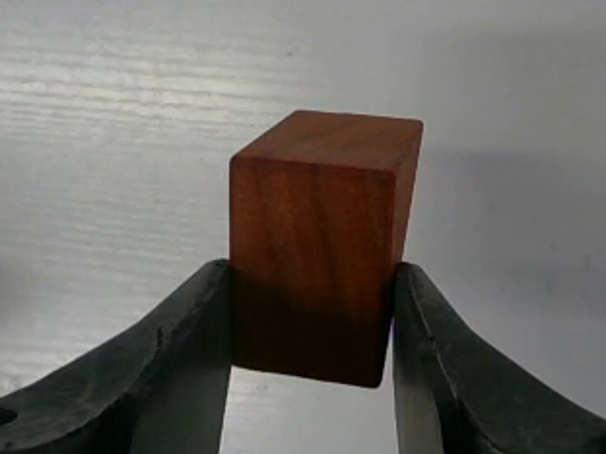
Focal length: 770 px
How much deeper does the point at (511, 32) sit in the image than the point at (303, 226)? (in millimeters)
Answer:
roughly 96 mm
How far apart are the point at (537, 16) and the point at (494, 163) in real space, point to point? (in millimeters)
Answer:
roughly 48 mm
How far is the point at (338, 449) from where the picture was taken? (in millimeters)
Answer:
roughly 252 mm
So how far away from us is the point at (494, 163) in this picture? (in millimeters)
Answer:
roughly 237 mm
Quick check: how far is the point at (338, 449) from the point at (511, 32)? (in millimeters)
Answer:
roughly 145 mm
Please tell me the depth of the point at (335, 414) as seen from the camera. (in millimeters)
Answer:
roughly 251 mm
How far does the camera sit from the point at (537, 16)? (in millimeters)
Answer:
roughly 232 mm
